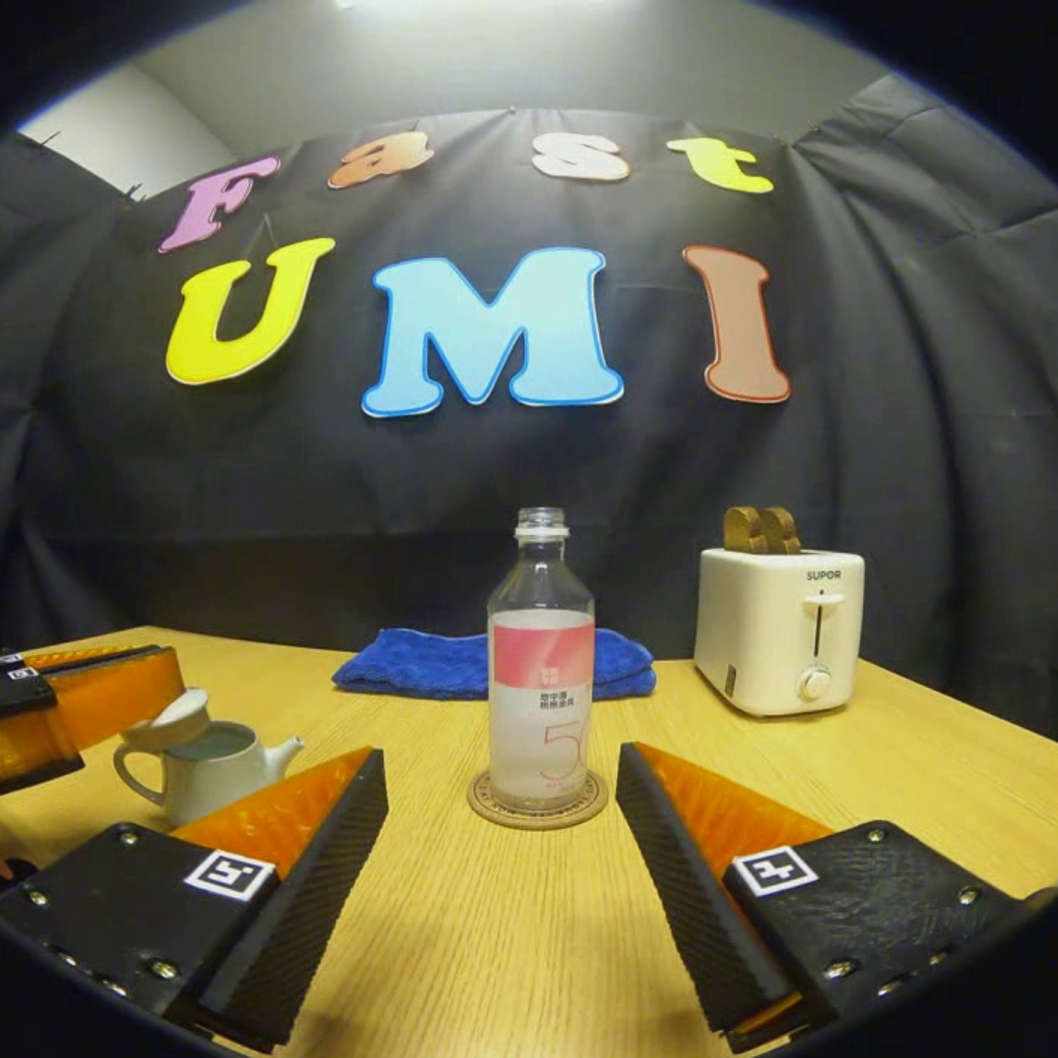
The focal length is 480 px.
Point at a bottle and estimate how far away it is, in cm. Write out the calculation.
Location: (538, 604)
Edge pixels: (489, 659), (592, 659)
Apparent size = 592 - 489 = 103 px
True size ~ 5.6 cm
Depth = focal length * true size / apparent size = 480 * 5.6 / 103 = 26.1 cm
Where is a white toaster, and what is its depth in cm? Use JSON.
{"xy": [778, 601], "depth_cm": 35.7}
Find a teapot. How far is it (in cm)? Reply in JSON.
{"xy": [219, 766], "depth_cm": 19.0}
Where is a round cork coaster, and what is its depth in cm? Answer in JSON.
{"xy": [592, 799], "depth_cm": 26.2}
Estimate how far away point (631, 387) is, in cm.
60.5
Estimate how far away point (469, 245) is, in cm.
62.4
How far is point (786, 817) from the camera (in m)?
0.09
